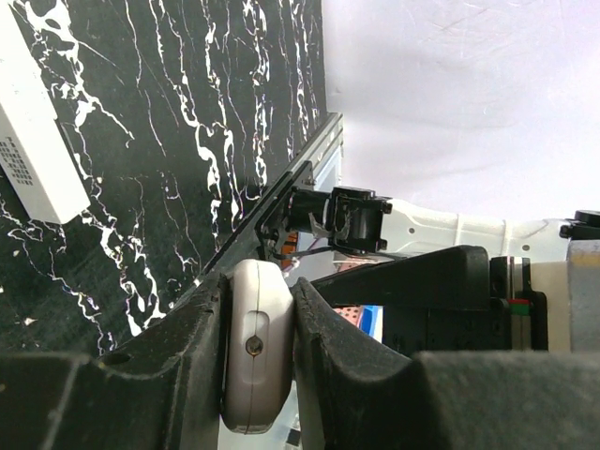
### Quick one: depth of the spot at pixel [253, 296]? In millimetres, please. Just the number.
112

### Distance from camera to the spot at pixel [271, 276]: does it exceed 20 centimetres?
no

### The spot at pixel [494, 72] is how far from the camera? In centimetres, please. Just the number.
66.7

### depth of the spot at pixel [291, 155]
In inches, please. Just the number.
23.3

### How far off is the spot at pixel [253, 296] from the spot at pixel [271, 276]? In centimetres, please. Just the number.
0.9

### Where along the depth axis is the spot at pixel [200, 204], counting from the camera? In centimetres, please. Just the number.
38.3

